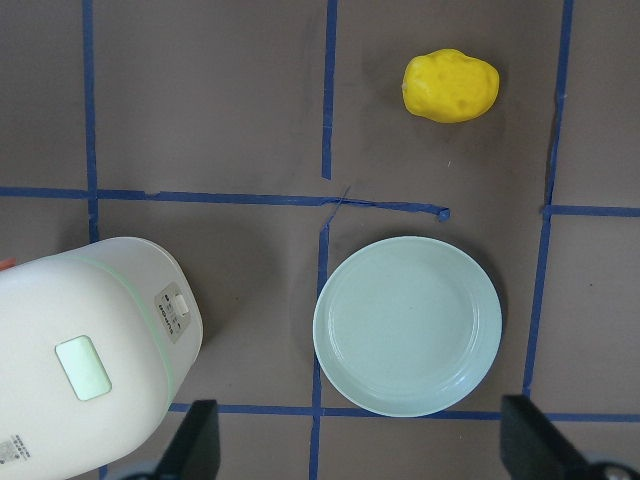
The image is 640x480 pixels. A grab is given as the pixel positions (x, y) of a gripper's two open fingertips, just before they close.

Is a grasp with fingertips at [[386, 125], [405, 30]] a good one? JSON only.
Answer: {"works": false, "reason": "slips"}

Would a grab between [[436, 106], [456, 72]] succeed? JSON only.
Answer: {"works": false, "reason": "too_narrow"}

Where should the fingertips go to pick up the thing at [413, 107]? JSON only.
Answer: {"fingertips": [[432, 132], [462, 44]]}

